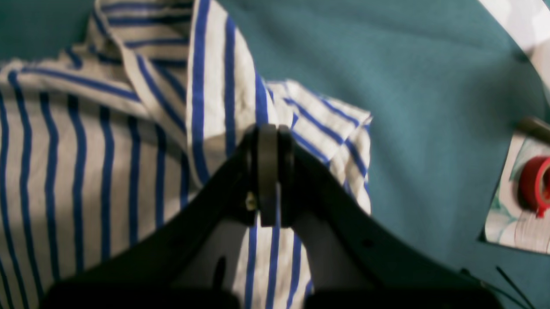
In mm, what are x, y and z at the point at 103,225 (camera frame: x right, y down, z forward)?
(-124, 52, 171)

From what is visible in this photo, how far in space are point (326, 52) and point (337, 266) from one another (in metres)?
0.16

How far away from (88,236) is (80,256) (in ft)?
0.05

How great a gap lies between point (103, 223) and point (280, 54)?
180 mm

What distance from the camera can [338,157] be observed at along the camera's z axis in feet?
0.59

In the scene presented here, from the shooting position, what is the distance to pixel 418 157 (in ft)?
0.66

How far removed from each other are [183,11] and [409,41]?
173 mm

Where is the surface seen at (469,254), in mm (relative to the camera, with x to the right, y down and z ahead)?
(176, 90, 214)

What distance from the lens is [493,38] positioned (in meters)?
0.20

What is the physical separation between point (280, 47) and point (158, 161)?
12.3cm

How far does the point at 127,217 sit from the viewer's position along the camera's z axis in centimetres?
17.2

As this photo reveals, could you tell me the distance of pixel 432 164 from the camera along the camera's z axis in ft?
0.66

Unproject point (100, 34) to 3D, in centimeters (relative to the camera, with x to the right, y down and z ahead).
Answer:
(-11.8, -8.1, 16.0)

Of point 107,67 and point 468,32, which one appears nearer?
point 107,67

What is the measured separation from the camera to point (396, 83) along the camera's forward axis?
0.631 feet

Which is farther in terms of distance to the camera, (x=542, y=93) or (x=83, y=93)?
(x=542, y=93)

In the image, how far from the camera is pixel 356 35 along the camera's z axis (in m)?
0.18

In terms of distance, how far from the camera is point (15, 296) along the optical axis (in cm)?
16.8

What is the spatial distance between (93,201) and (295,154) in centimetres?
15.8

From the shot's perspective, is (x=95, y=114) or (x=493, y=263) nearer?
(x=95, y=114)

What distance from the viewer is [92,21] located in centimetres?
16.0
